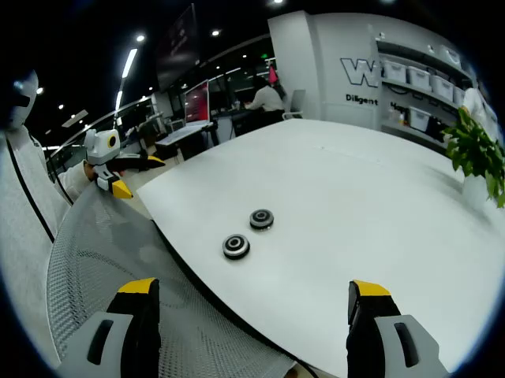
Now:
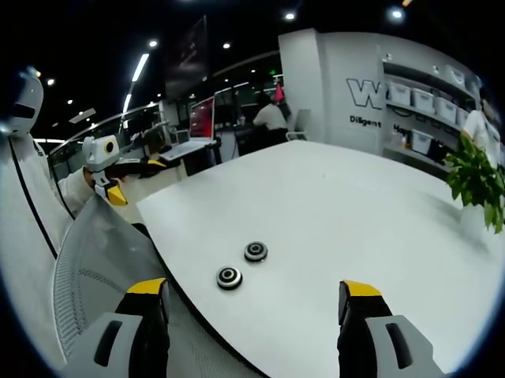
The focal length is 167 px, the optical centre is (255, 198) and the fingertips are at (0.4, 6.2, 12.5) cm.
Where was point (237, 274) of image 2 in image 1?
[244, 243]
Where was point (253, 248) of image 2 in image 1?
[259, 215]
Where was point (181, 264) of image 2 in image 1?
[183, 241]
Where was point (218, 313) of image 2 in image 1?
[226, 285]
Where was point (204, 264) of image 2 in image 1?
[209, 237]
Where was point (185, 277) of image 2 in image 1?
[189, 251]
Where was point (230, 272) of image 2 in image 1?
[237, 240]
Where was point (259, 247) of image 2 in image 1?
[264, 214]
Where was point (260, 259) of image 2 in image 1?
[266, 226]
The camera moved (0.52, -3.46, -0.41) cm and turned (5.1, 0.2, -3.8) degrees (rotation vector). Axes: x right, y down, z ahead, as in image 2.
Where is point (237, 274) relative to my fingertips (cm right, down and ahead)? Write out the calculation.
In image 1: (244, 243)
Lens distortion: too large to triangulate
Depth by eye ≈ 25.2 cm
Right of the camera ≈ -2.9 cm
Down from the camera ≈ 12.5 cm
From the fingertips = (right, down, depth) - fingertips = (-2.9, 12.5, 25.2) - (0.4, 6.2, 12.5) = (-3.3, 6.3, 12.7) cm
Would closing now pinch that exact spot? no
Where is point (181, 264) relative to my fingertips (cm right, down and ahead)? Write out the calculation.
In image 1: (183, 241)
Lens distortion: too large to triangulate
Depth by eye ≈ 29.2 cm
Right of the camera ≈ -14.9 cm
Down from the camera ≈ 13.3 cm
From the fingertips = (right, down, depth) - fingertips = (-14.9, 13.3, 29.2) - (0.4, 6.2, 12.5) = (-15.3, 7.1, 16.7) cm
Would closing now pinch that exact spot? no
